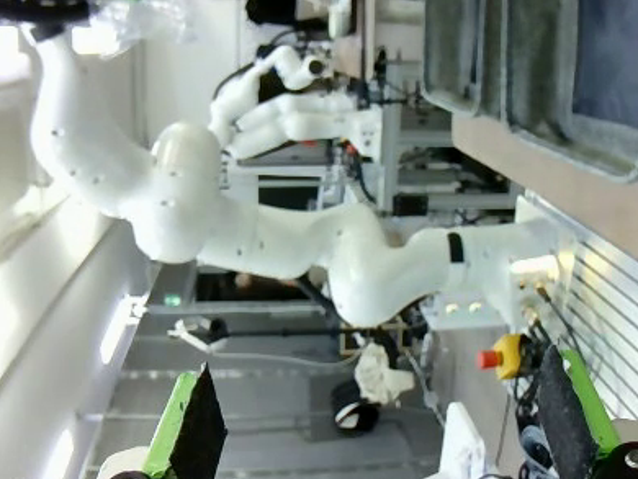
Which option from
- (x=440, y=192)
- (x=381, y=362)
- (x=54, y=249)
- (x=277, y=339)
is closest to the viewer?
(x=440, y=192)

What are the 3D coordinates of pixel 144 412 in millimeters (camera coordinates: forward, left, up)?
(4022, 1245, -1230)

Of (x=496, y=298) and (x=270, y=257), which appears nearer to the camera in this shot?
(x=270, y=257)

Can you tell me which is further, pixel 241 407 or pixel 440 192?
pixel 241 407

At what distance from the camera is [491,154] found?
0.92m

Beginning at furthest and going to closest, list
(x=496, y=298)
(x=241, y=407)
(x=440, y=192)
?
(x=241, y=407) → (x=440, y=192) → (x=496, y=298)

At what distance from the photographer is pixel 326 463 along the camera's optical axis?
12.494 ft

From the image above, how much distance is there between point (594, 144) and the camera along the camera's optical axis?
1.958 feet

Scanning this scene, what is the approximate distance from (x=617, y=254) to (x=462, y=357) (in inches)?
111.57

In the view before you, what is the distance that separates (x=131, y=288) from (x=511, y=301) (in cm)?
462.2

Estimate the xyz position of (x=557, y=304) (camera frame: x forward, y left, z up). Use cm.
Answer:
(95.9, -40.2, -11.4)

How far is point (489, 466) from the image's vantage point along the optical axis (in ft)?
3.35

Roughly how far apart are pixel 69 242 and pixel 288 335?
1.80 meters

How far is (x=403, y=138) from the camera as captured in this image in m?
2.56

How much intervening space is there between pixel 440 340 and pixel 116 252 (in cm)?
275.9

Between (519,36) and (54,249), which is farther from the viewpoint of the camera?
(54,249)

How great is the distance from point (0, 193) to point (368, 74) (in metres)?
1.94

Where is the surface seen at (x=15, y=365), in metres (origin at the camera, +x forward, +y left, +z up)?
(2.765, 1.564, -0.652)

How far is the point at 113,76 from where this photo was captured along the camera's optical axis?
492.0 centimetres

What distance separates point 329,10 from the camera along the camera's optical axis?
8.597ft

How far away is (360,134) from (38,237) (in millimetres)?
1992

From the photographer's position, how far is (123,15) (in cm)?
49.4

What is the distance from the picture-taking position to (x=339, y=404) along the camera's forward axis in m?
4.07
